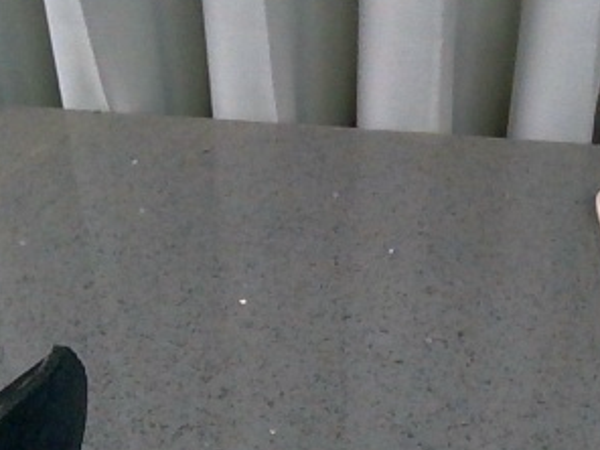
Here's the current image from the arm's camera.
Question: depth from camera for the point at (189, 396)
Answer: About 0.437 m.

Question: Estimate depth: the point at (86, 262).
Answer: Around 0.546 m.

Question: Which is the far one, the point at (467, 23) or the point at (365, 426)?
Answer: That's the point at (467, 23).

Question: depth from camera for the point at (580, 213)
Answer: It's about 0.589 m away.

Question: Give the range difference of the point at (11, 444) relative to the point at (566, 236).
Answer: Approximately -0.481 m.

